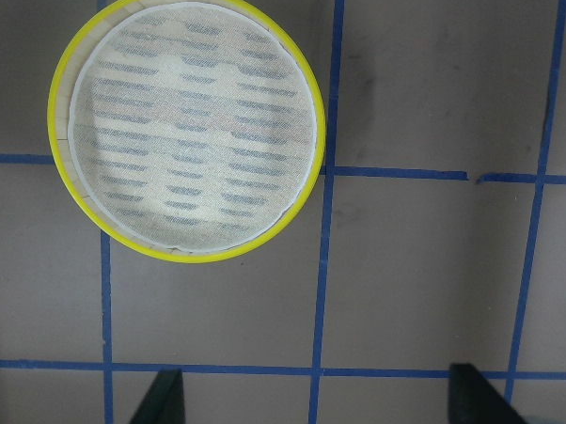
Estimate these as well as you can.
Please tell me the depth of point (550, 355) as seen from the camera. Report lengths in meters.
0.520 m.
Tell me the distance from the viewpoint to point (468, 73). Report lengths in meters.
0.459 m.
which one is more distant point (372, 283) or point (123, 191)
Point (372, 283).
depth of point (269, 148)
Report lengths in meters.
0.379 m.
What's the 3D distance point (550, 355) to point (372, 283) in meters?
0.239 m.
